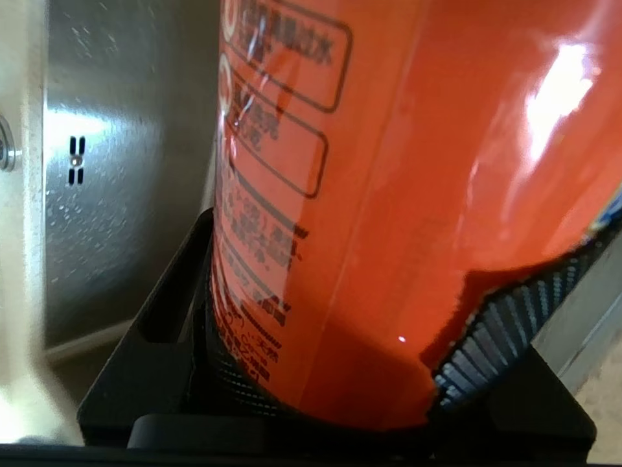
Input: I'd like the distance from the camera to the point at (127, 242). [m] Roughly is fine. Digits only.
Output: 0.44
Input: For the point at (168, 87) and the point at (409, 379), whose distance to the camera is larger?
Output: point at (168, 87)
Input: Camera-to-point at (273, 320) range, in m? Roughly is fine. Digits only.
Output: 0.06
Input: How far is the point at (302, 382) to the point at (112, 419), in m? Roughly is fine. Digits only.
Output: 0.03
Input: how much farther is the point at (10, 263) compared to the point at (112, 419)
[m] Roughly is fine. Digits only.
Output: 0.37
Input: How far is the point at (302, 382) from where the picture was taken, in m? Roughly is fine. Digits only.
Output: 0.07
